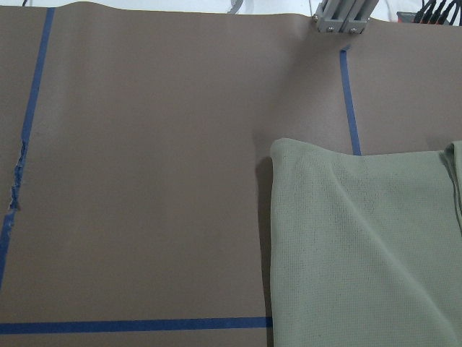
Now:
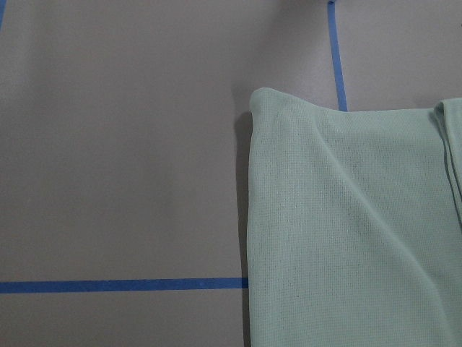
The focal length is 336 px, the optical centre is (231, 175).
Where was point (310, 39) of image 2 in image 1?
[324, 86]
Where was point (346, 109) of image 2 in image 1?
[359, 152]
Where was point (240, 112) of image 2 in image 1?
[261, 157]
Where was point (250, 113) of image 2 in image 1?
[270, 159]
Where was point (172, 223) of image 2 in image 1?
[200, 266]
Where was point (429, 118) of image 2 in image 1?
[440, 160]
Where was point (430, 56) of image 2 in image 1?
[438, 100]
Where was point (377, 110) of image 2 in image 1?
[389, 153]
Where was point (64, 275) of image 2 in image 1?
[102, 317]
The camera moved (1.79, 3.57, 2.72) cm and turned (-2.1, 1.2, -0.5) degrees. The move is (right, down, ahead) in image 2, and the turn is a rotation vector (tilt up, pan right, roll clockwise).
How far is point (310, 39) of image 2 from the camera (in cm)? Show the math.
In image 1: (324, 86)
Lens distortion: small
Without the rotation = (324, 86) rotated by (2.1, -1.2, 0.5) degrees = (318, 74)
Disparity in y = 74 - 39 = 35 px
Pixels from centre = 74 - 175 = -101 px
Depth = (focal length · move down - pixels from centre · move ahead) / disparity = (336 · 3.57 - (-101) · 2.72) / 35 = (1199.52 - (-274.72)) / 35 = 1474.24 / 35 = 42.1 cm
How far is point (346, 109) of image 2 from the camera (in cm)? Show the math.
In image 1: (359, 152)
Lens distortion: small
Without the rotation = (359, 152) rotated by (2.1, -1.2, 0.5) degrees = (352, 141)
Disparity in y = 141 - 109 = 32 px
Pixels from centre = 141 - 175 = -34 px
Depth = (focal length · move down - pixels from centre · move ahead) / disparity = (336 · 3.57 - (-34) · 2.72) / 32 = (1199.52 - (-92.48)) / 32 = 1292 / 32 = 40.4 cm
